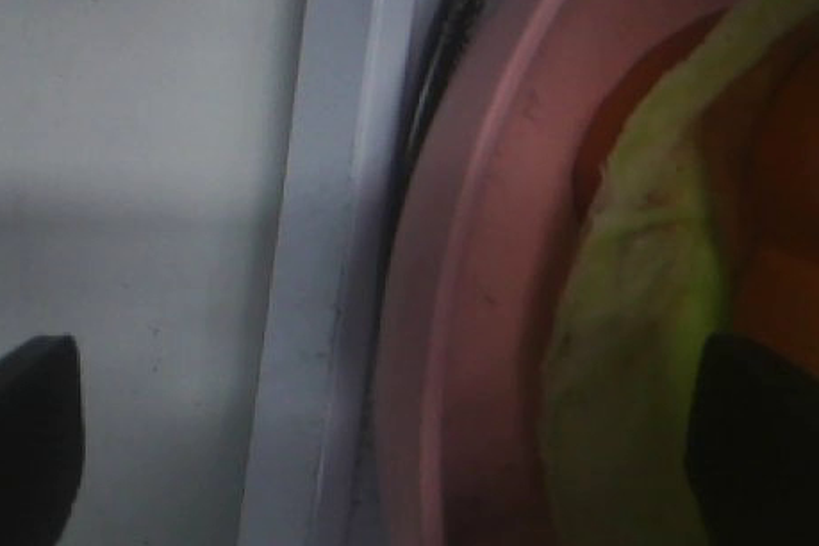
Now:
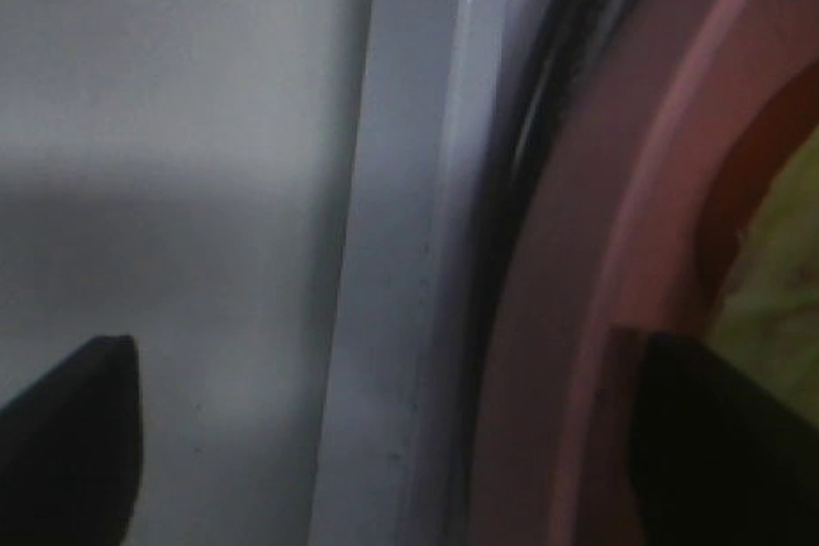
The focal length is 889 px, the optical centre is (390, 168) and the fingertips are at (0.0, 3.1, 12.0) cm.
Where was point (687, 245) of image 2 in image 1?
[565, 180]
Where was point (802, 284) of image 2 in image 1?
[649, 207]
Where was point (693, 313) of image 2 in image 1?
[569, 235]
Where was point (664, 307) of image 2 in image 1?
[544, 232]
